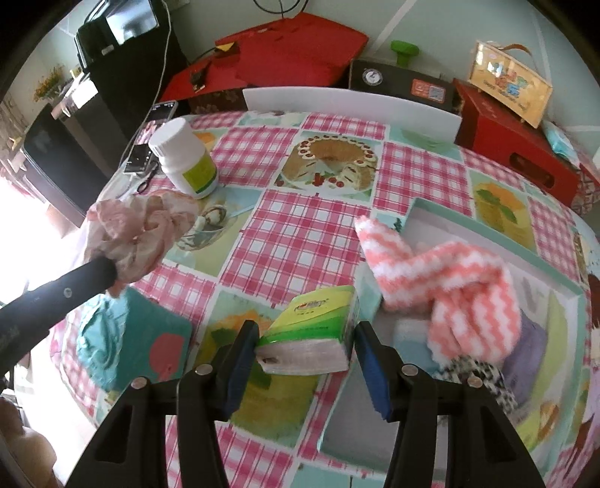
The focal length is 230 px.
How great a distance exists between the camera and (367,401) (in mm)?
154

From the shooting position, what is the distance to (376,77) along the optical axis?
0.265 metres

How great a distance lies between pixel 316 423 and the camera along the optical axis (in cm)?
15.4

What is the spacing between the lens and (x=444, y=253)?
0.141 meters

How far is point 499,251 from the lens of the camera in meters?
0.182

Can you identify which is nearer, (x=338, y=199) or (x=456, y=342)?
(x=456, y=342)

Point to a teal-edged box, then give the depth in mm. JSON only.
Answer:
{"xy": [485, 242], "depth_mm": 187}

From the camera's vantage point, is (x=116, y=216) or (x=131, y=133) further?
(x=131, y=133)

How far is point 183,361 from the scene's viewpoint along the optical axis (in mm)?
179

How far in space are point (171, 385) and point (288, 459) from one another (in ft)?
0.466

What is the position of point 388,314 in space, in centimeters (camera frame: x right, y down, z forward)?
(6.4, 3.7, 16.4)

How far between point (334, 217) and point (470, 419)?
213 mm

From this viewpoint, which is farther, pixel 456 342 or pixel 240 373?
pixel 456 342

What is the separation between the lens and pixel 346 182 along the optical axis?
250mm

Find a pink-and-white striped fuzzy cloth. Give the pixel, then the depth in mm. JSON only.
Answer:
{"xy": [443, 277], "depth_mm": 145}

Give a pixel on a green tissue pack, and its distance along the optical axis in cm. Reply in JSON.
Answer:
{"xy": [311, 319], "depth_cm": 11.3}

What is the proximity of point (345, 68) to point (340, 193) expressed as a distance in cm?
25.4

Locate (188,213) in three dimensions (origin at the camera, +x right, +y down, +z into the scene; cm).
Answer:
(-7.5, -3.3, 13.3)

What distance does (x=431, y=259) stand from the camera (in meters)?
0.141

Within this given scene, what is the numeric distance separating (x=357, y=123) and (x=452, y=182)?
163 mm
